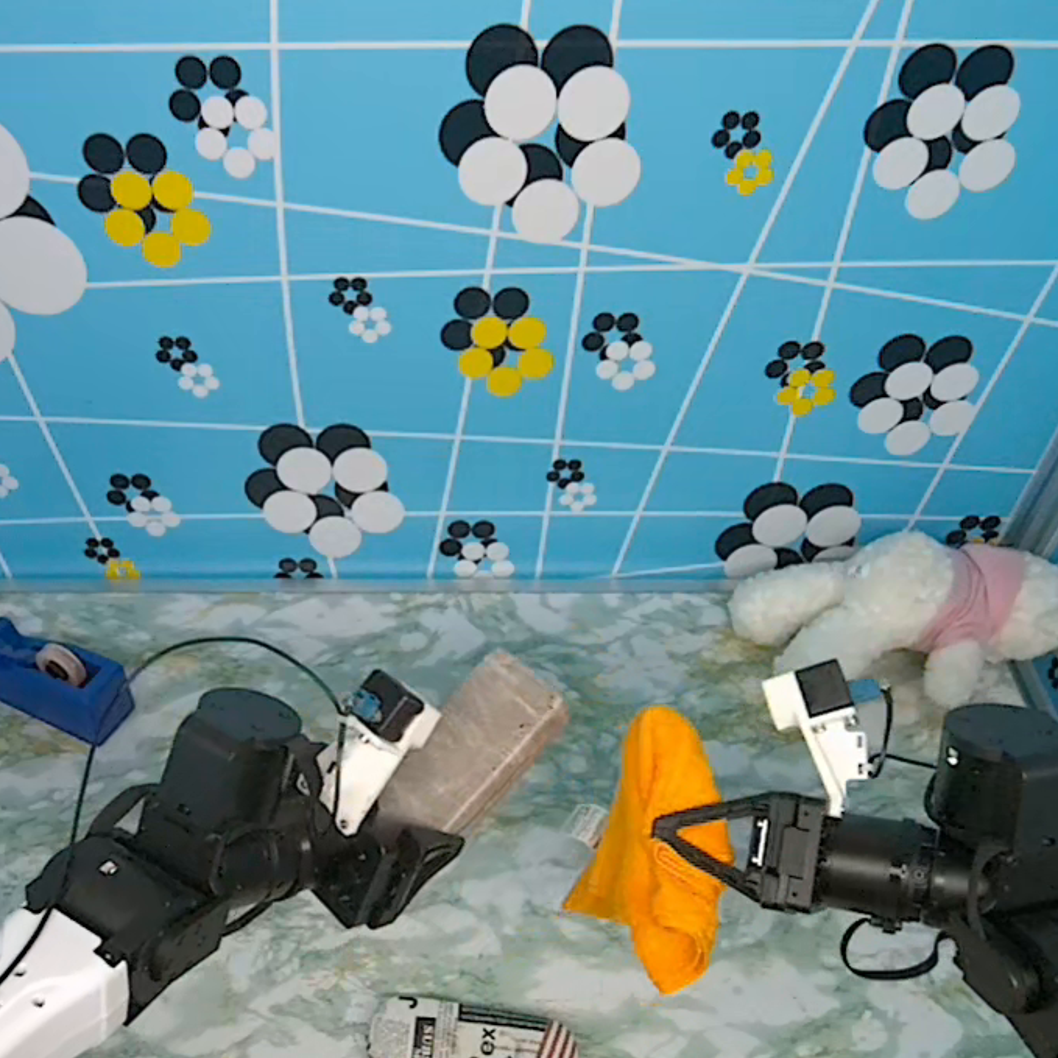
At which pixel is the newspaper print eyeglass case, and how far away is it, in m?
(496, 1049), 0.871 m
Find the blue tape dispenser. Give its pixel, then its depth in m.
(63, 689), 1.072 m
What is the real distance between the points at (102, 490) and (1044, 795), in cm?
90.3
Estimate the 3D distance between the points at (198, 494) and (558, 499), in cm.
37.4
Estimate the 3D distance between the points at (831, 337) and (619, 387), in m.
0.191
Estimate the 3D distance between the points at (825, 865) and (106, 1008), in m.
0.397
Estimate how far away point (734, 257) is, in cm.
98.6
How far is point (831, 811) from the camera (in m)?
0.649
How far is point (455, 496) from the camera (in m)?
1.193
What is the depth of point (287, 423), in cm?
112.3
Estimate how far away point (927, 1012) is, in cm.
92.7
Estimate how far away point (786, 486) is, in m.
1.165
